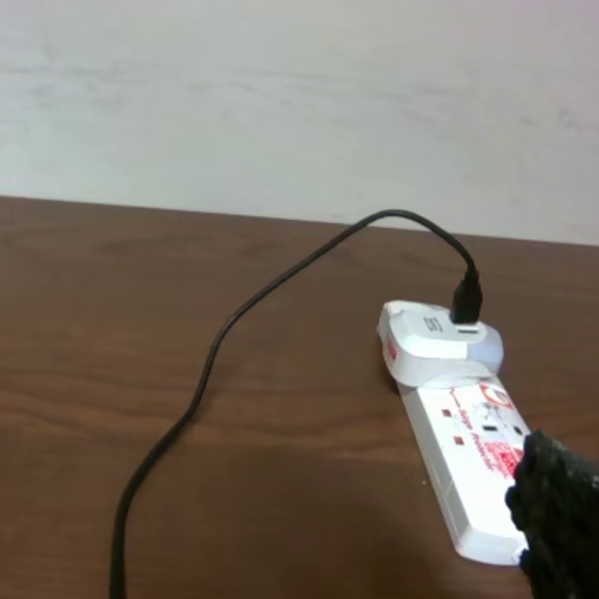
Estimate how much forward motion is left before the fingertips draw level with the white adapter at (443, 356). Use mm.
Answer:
Roughly 209 millimeters.
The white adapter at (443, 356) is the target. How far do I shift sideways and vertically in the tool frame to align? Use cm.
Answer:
It's 12.5 centimeters right and 9.6 centimeters down in the gripper's frame.
